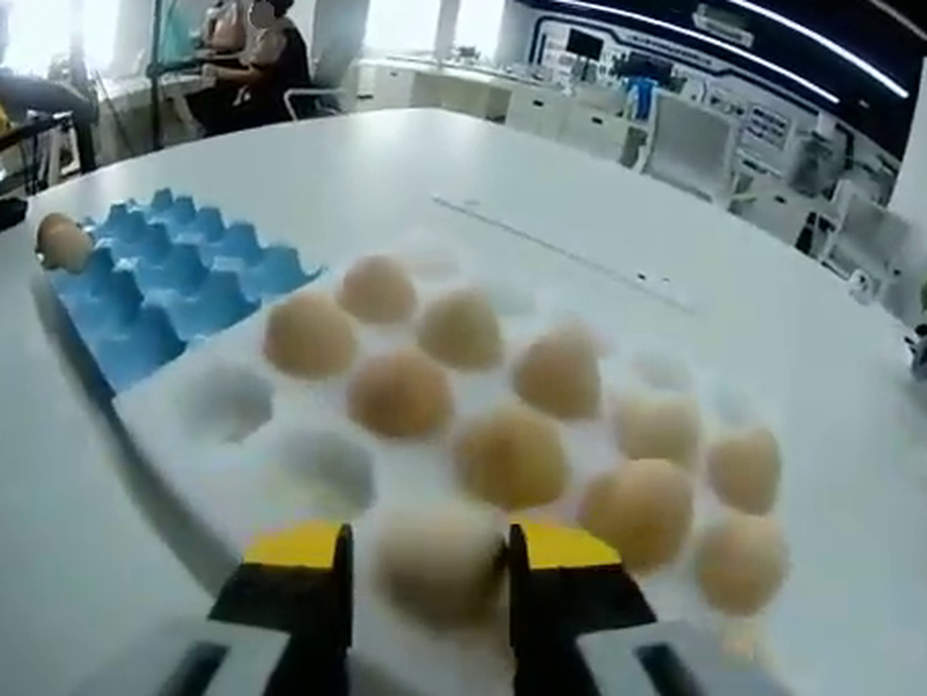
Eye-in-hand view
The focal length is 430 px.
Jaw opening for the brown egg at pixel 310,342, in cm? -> Approx. 4.2 cm
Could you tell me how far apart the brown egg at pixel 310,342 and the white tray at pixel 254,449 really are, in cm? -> Approx. 5.5 cm
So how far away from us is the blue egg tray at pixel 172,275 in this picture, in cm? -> Approx. 23.6 cm
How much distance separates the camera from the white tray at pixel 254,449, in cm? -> Approx. 14.6 cm
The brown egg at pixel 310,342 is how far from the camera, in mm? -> Approx. 183 mm
